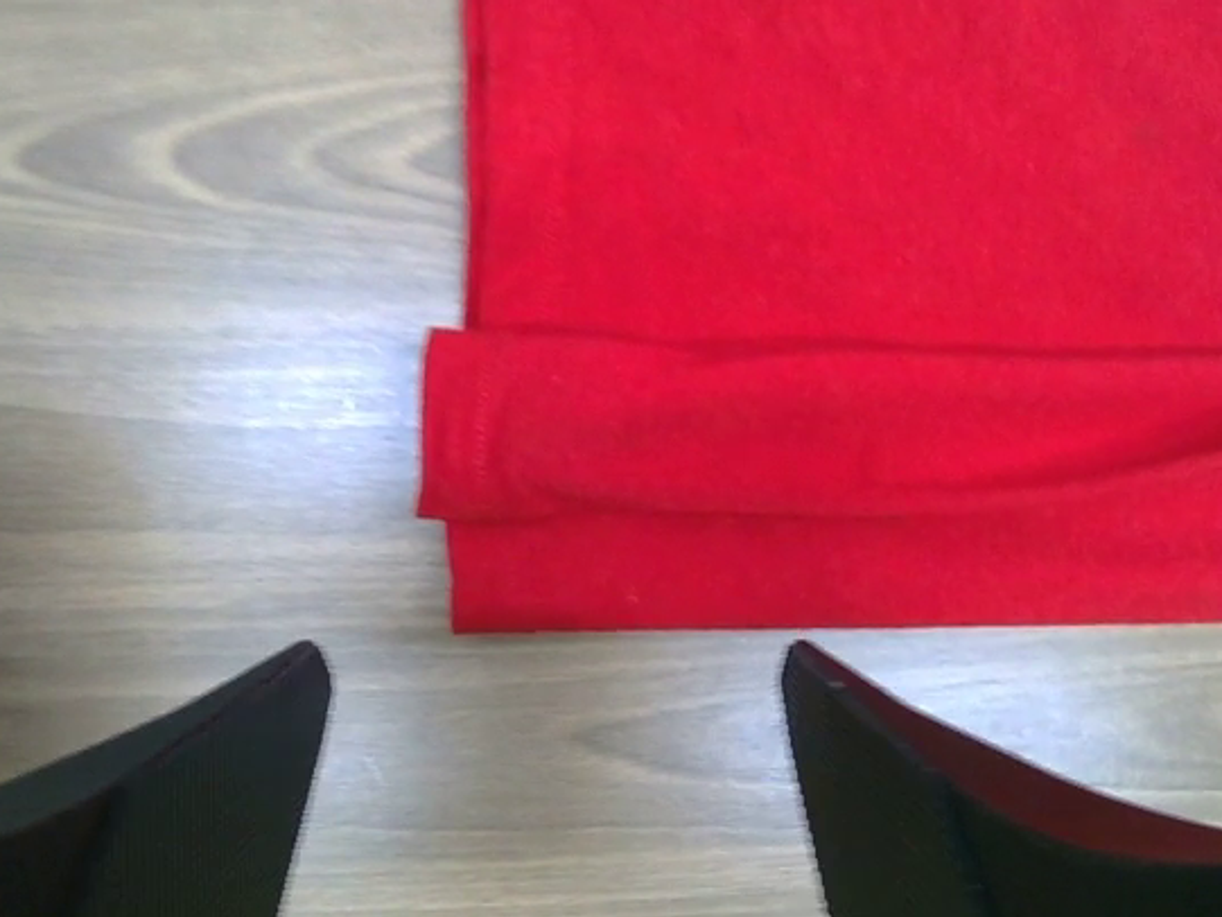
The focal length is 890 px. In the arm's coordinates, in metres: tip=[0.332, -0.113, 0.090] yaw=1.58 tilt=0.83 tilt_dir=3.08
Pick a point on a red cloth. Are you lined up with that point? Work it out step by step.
Red cloth: pixel (884, 315)
Where the gripper would land, going straight down: (540, 600)
Offset right in the picture ≈ 0.089 m
Offset up in the picture ≈ 0.072 m
Picture right, in the arm's axes = (cos(yaw), sin(yaw)) = (cos(1.58), sin(1.58)) = (-0.009, 1.000)
Picture up, in the arm's axes = (-sin(yaw), cos(yaw)) = (-1.000, -0.009)
Move = offset right * picture right + offset up * picture up = 0.089 * (-0.009, 1.000) + 0.072 * (-1.000, -0.009) = (-0.073, 0.088) m
New position = tip + move = (0.332, -0.113) + (-0.073, 0.088) = (0.259, -0.025) m
Distance to move = sqrt((-0.073)^2 + 0.088^2) = 0.114 m
Lined up (within 0.02 m)? 0.114 >= 0.02, so no
